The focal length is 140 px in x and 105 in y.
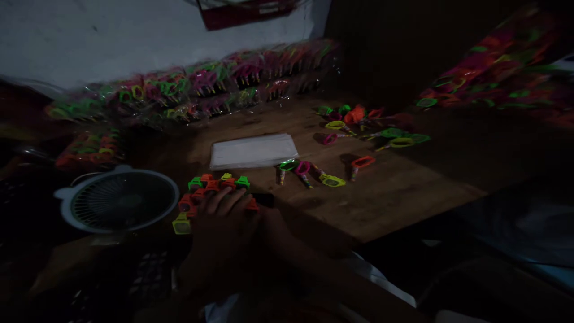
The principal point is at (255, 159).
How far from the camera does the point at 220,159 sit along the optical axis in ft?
1.494

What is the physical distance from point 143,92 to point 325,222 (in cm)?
73.6

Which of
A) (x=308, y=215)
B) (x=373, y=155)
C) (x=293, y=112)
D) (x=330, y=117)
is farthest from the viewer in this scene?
(x=293, y=112)

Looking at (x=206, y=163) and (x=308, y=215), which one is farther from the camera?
(x=206, y=163)

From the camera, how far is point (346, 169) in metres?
0.393

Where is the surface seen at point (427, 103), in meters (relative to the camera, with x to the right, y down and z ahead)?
(0.614, -0.267, 0.498)

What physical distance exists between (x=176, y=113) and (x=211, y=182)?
1.595ft

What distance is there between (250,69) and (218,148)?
398mm

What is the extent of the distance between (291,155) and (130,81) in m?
0.628

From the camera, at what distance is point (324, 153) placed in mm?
430

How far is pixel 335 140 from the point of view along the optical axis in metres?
0.458

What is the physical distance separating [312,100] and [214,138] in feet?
1.624

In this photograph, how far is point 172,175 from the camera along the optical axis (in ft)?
1.561

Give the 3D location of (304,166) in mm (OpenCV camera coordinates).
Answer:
(139, 30, 406)

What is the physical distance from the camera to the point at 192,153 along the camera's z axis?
518 mm

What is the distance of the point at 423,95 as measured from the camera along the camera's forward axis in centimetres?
49.9

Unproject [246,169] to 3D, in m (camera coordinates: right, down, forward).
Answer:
(-0.031, 0.043, 0.423)

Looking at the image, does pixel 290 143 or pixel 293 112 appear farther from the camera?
pixel 293 112

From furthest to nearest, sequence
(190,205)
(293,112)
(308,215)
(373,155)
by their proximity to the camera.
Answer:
(293,112) > (373,155) > (308,215) > (190,205)

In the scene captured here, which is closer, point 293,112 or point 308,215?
point 308,215

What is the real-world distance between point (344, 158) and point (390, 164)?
4.58 inches

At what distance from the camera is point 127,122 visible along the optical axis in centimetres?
53.4

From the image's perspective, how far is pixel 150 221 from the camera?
34.3 cm
